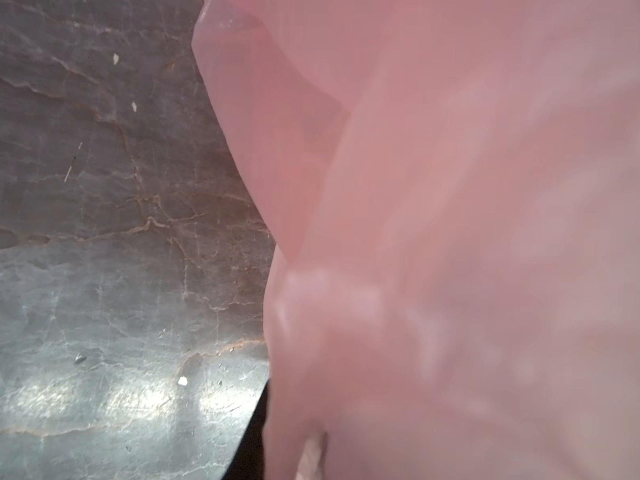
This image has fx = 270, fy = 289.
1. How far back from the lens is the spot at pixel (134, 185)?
The camera is 6.8 inches from the spot at pixel (134, 185).
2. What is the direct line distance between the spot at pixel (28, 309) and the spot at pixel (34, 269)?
My estimate is 0.9 inches.
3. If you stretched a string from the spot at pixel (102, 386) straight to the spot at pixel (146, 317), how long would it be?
Estimated: 1.8 inches.
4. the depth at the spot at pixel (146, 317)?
Close to 7.0 inches.
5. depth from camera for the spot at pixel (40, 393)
Roughly 5.8 inches.
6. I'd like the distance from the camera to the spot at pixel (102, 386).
It's 6.5 inches away.
